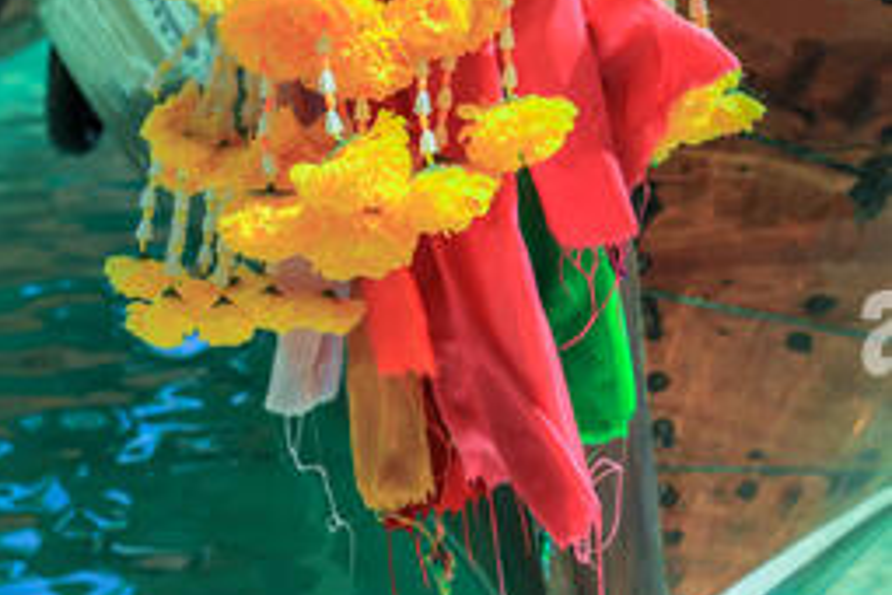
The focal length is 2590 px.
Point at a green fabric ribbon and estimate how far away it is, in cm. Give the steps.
Location: (582, 323)
Opposite edges: (526, 173), (620, 439)
Size in pixels = √((620 − 526)² + (439 − 173)²) = 282 px
True size ≈ 20.3 cm
Depth = focal length × true size / size in pixels = 2590 × 20.3 / 282 = 186.4 cm
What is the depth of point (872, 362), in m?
2.347
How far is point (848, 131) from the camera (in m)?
2.211
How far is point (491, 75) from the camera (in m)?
1.721
